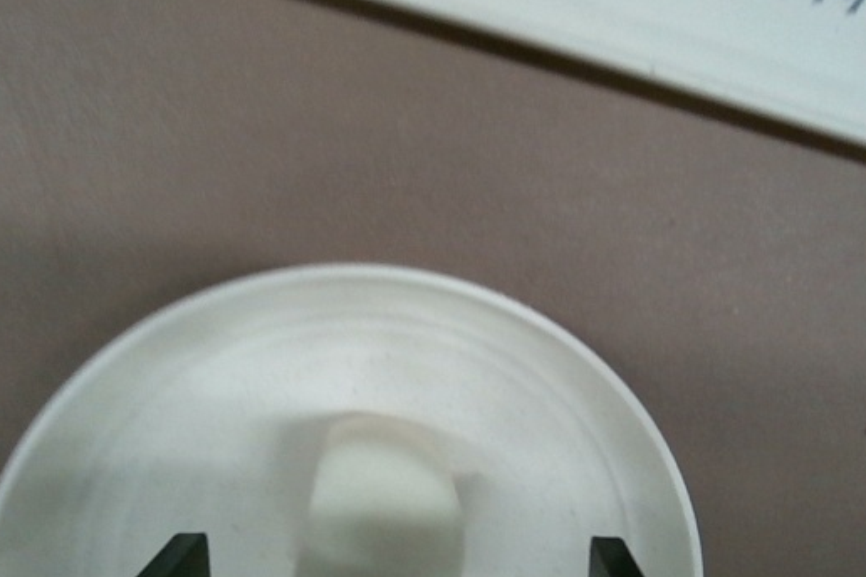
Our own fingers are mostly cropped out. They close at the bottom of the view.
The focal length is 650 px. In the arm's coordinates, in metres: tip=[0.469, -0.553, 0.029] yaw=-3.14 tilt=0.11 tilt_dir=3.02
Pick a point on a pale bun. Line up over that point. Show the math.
Pale bun: at (376, 525)
Going straight down, the gripper lands at: (395, 538)
Offset right in the image: about -0.005 m
Offset up in the image: about 0.004 m
Image right, in the arm's axes = (cos(yaw), sin(yaw)) = (cos(-3.14), sin(-3.14)) = (-1.000, -0.002)
Image up, in the arm's axes = (-sin(yaw), cos(yaw)) = (0.002, -1.000)
Move = offset right * image right + offset up * image up = -0.005 * (-1.000, -0.002) + 0.004 * (0.002, -1.000) = (0.005, -0.004) m
Goal = tip + move = (0.469, -0.553) + (0.005, -0.004) = (0.474, -0.557) m
Length of the move = sqrt(0.005^2 + (-0.004)^2) = 0.006 m
Lined up to begin with (within 0.02 m)? 0.006 < 0.02, so yes
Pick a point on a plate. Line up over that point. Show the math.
Plate: at (319, 287)
Going straight down, the gripper lands at: (395, 538)
Offset right in the image: about -0.018 m
Offset up in the image: about 0.073 m
Image right, in the arm's axes = (cos(yaw), sin(yaw)) = (cos(-3.14), sin(-3.14)) = (-1.000, -0.002)
Image up, in the arm's axes = (-sin(yaw), cos(yaw)) = (0.002, -1.000)
Move = offset right * image right + offset up * image up = -0.018 * (-1.000, -0.002) + 0.073 * (0.002, -1.000) = (0.018, -0.073) m
Goal = tip + move = (0.469, -0.553) + (0.018, -0.073) = (0.487, -0.626) m
Length of the move = sqrt(0.018^2 + (-0.073)^2) = 0.075 m
Lined up to begin with (within 0.02 m)? 0.075 >= 0.02, so no
